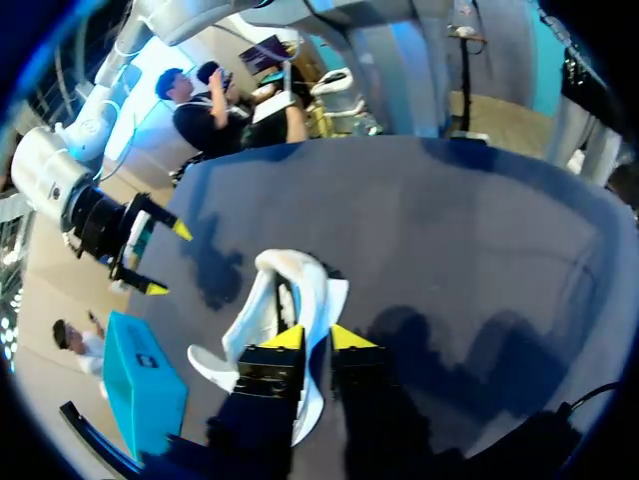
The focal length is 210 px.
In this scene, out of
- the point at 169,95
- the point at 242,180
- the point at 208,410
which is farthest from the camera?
the point at 169,95

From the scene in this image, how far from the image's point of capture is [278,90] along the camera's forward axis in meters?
1.657

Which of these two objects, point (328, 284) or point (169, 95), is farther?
point (169, 95)

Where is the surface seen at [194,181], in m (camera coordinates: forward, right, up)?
(0.709, -0.491, 0.251)

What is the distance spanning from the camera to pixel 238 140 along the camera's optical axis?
1.151 metres

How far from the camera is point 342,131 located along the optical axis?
5.258ft

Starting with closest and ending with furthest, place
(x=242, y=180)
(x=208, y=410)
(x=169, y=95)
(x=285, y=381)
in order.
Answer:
(x=285, y=381), (x=208, y=410), (x=242, y=180), (x=169, y=95)

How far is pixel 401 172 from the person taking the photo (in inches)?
12.77

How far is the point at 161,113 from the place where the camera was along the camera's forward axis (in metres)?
1.215

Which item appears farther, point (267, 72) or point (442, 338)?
point (267, 72)

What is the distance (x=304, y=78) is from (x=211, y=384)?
2.960 m

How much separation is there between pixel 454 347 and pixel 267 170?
517mm

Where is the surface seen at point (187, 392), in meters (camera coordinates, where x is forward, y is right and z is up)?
(0.316, -0.292, -0.329)

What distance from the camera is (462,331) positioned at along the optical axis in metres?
0.196

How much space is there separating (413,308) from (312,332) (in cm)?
13.1

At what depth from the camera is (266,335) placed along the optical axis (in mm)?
256

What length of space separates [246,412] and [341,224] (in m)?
0.303

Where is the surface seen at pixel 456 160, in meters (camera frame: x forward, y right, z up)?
(0.286, 0.240, 0.145)

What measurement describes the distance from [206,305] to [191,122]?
115.9cm

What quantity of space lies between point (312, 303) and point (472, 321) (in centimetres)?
19.9

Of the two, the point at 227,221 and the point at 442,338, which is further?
the point at 227,221

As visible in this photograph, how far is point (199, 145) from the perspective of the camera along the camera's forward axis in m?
1.104

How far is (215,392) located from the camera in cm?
29.5
